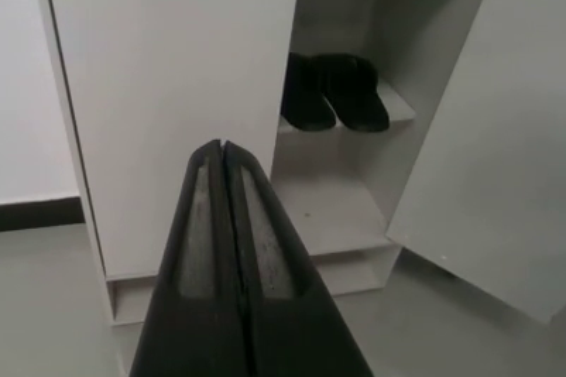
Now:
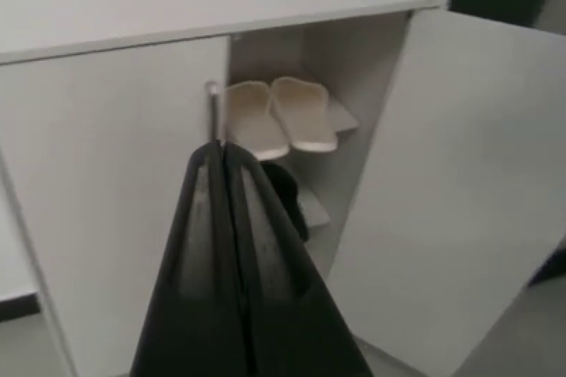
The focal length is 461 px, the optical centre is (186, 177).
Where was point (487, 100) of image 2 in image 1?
out of view
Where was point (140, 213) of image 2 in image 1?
[195, 33]
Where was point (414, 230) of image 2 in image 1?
[533, 106]
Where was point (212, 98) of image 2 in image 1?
out of view
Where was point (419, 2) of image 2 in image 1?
out of view
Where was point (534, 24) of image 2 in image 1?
out of view
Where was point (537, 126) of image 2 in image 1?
out of view
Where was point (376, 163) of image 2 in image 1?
[490, 14]
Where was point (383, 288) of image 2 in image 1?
[480, 196]
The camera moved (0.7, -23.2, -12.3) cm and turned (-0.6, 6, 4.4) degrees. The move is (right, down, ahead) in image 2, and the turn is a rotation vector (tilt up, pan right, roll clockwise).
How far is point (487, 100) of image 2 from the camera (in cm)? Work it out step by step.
In image 1: out of view, so can't triangulate
Depth ≈ 62.6 cm
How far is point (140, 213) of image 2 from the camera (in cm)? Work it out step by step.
In image 1: (195, 33)
Lens distortion: small
Corrected for the turn = (195, 33) rotated by (0.6, -6, -4.4) degrees = (135, 29)
Disparity in y = 29 − 213 = -184 px
Pixels from centre = 29 − 177 = -148 px
Depth = (focal length × move down − pixels from centre × move ahead) / disparity = (461 × (-23.2) − (-148) × (-12.3)) / (-184) = (-10695.2 − 1820.4) / (-184) = -12515.6 / (-184) = 68.0 cm
